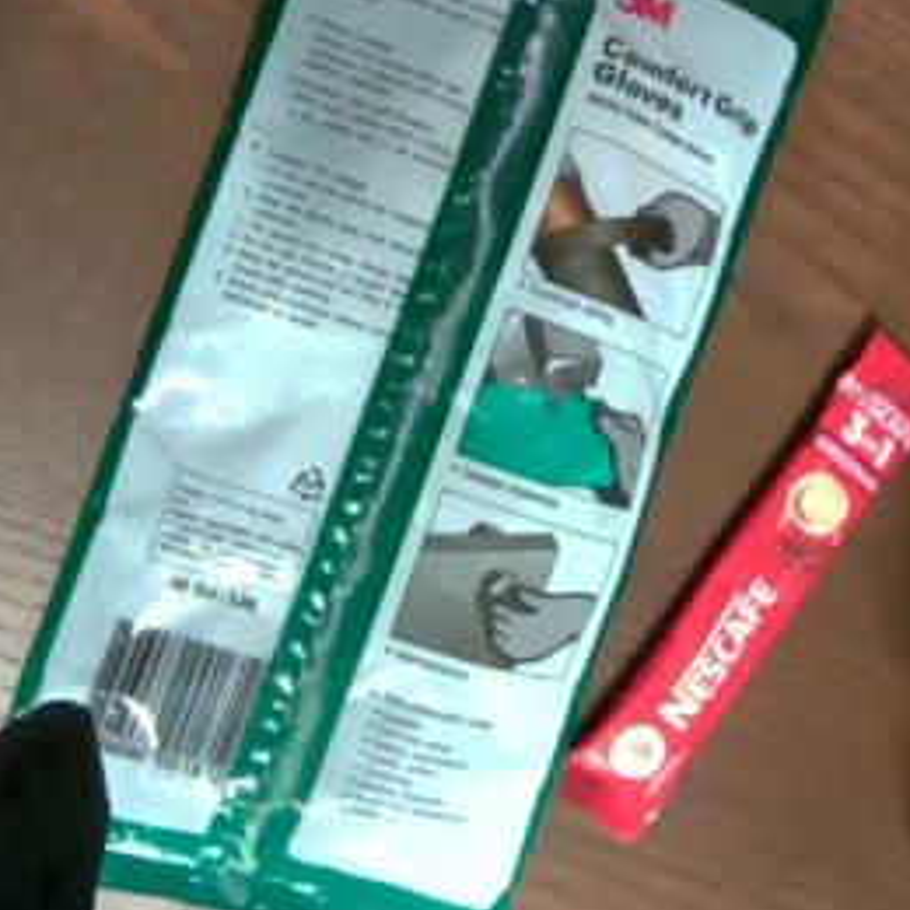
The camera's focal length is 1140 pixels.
### the barcode located at [169, 691] how wide
Use cm. Leave out the unit.
3.5

### So how far away from us is the barcode located at [169, 691] in this picture in cm? Leave out the unit.
26.8

